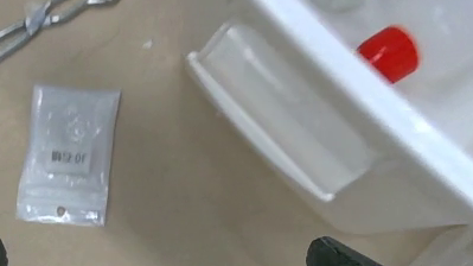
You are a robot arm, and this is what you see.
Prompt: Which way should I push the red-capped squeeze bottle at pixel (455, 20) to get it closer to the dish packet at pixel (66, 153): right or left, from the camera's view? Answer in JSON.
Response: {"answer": "left"}

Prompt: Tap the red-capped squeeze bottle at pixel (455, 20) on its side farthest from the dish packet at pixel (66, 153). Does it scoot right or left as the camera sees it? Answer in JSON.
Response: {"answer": "left"}

